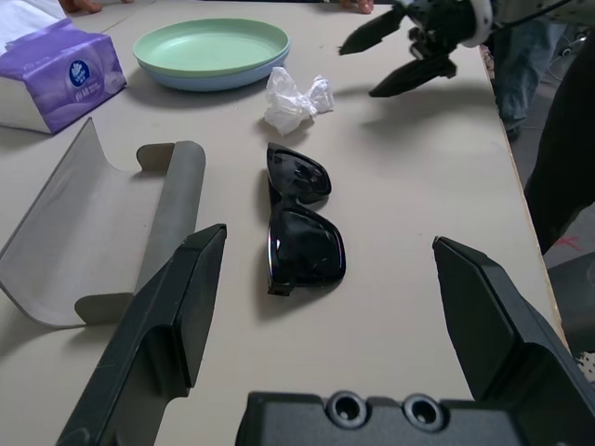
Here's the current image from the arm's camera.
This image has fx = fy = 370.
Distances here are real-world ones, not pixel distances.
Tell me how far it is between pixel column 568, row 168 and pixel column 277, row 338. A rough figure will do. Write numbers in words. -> sixty-seven centimetres
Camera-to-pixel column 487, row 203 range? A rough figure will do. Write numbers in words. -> twenty-nine centimetres
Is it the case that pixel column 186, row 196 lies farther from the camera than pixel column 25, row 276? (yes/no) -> yes
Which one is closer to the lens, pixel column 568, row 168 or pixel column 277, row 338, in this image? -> pixel column 277, row 338
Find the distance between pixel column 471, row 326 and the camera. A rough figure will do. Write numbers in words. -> ten centimetres
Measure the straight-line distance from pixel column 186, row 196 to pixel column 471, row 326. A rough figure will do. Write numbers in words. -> twenty-two centimetres
